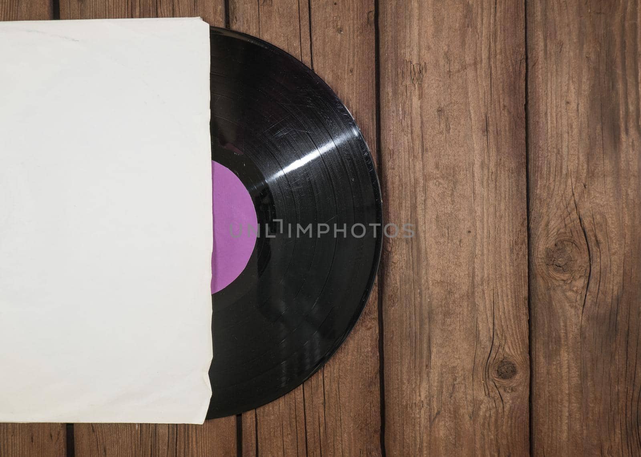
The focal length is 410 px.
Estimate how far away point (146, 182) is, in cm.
31.4
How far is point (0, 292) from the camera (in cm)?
31.6
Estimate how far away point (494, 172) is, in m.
0.329
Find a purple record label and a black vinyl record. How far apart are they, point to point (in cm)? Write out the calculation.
Purple record label: pixel (230, 227), depth ≈ 31.6 cm
Black vinyl record: pixel (284, 194), depth ≈ 31.2 cm
Gap across the image ≈ 4.8 cm
Depth gap = 31.6 - 31.2 = 0.4 cm
Straight-line distance = √(gap across the image² + depth gap²) = √(4.8² + 0.4²) = 4.8 cm
